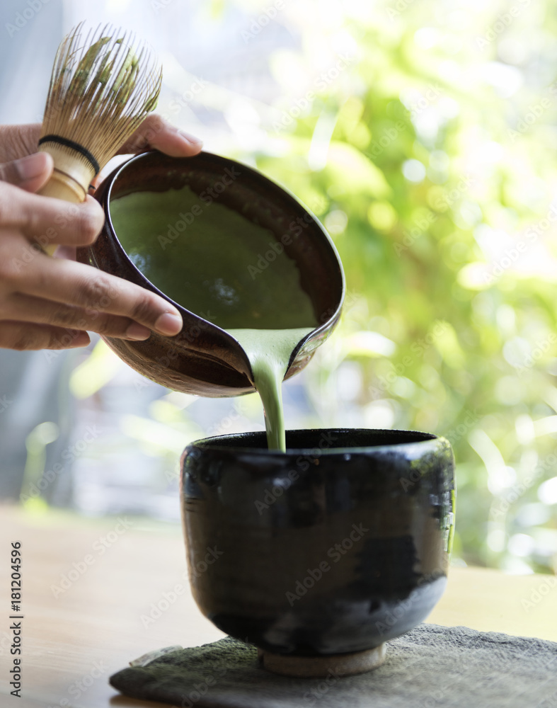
1. What distance is the tea bowl foot seen at (323, 663) from the camera at?
0.495 metres
2. Depth of the black tea bowl seen at (318, 541) from the viewer?
0.466 metres
3. Of the bamboo whisk seen at (94, 105) and pixel (213, 241), which has the smaller depth?
the bamboo whisk seen at (94, 105)
4. Which is closer to the camera if you compare pixel (165, 170) and pixel (357, 580)?
pixel (357, 580)
5. Compute the norm of the vector from the tea bowl foot seen at (323, 663) to the bamboo whisk seen at (94, 105).
0.271 metres
6. In this picture, how far from the camera is the tea bowl rim seen at (319, 451)?
0.467 metres
7. Please tell me the depth of pixel (56, 268) as seen from the camera.
0.474 metres
